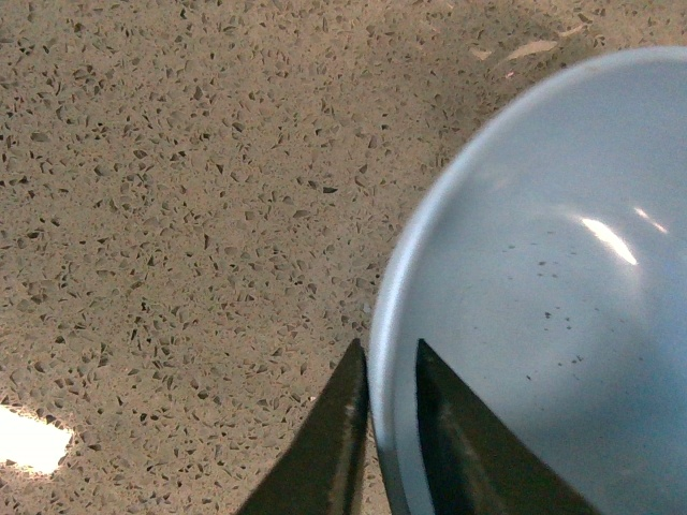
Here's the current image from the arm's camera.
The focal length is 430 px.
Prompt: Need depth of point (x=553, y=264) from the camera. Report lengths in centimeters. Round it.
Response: 13 cm

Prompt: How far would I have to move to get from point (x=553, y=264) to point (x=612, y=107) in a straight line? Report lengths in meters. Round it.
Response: 0.05 m

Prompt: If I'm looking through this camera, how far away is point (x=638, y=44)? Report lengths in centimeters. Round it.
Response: 16 cm

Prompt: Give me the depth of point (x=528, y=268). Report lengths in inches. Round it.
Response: 5 in

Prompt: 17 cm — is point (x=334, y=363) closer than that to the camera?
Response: yes

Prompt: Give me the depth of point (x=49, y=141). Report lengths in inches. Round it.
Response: 5 in

